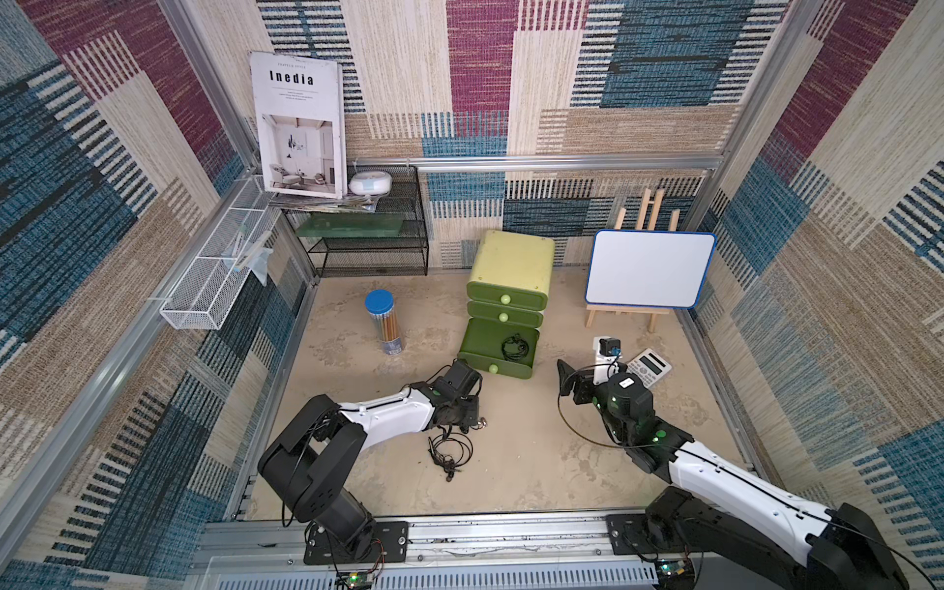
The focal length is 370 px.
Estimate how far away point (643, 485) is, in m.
0.821
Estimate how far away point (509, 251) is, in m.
0.966
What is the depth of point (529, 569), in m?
0.724
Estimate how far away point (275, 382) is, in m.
1.039
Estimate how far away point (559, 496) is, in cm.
80.6
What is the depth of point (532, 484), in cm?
82.4
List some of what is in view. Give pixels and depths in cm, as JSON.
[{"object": "black earphones large loop", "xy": [504, 343], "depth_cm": 103.5}, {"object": "black earphones round coil", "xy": [514, 347], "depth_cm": 103.3}, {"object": "green three-drawer cabinet", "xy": [508, 286], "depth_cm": 89.5}, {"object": "black wire shelf rack", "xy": [390, 240], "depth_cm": 116.8}, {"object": "small whiteboard on easel", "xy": [631, 271], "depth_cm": 99.6}, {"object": "green sheet on shelf", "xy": [313, 226], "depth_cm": 102.2}]
